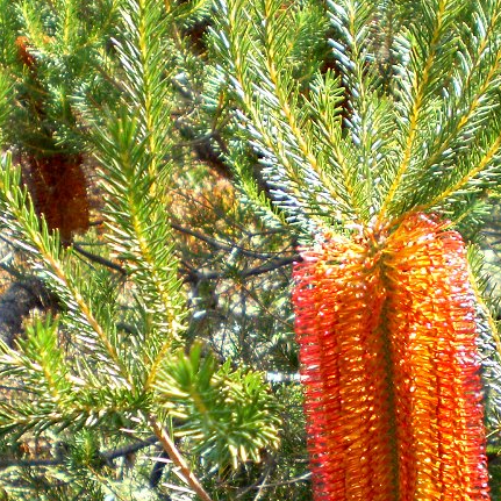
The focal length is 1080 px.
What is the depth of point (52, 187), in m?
0.798
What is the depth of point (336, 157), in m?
0.364
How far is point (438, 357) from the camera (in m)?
0.351
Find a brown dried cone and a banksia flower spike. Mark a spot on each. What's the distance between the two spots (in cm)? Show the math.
Brown dried cone: at (52, 165), depth ≈ 80.4 cm
Banksia flower spike: at (395, 441), depth ≈ 35.4 cm
Difference across the image ≈ 28.7 cm
Depth difference = 80.4 - 35.4 = 45.0 cm
Straight-line distance = √(difference across the image² + depth difference²) = √(28.7² + 45.0²) = 53.4 cm
